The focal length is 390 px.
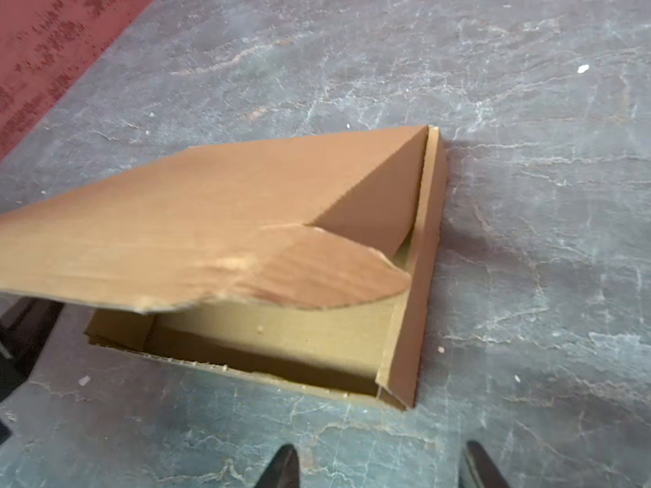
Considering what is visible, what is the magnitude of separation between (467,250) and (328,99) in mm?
192

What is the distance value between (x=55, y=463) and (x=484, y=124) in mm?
350

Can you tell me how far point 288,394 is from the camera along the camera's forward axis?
0.742 ft

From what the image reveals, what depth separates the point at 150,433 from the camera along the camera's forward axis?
10.01 inches

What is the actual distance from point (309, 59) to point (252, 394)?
0.970 feet

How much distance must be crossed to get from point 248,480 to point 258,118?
278mm

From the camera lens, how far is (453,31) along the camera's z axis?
31.8cm

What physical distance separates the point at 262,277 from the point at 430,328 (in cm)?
13.3

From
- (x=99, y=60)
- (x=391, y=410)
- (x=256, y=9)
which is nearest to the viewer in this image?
(x=391, y=410)

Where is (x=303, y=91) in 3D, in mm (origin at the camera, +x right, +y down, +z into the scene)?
(-17, -133, 367)

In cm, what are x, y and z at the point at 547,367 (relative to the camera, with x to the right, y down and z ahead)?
(10.5, 5.4, 17.2)

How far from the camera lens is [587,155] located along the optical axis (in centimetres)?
21.3

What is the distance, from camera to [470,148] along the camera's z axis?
0.830 ft

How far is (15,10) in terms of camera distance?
60.5 centimetres

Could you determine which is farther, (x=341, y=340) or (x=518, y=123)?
(x=518, y=123)

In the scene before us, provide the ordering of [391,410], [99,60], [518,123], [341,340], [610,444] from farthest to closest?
[99,60] > [518,123] > [341,340] > [391,410] > [610,444]

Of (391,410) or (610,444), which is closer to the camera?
(610,444)

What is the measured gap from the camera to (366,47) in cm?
35.9

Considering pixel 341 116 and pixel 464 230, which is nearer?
pixel 464 230

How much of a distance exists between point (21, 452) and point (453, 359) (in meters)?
0.298

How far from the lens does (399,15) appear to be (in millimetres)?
362

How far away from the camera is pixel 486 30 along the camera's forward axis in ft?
0.991

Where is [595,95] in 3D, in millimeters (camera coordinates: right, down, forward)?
(173, -89, 230)
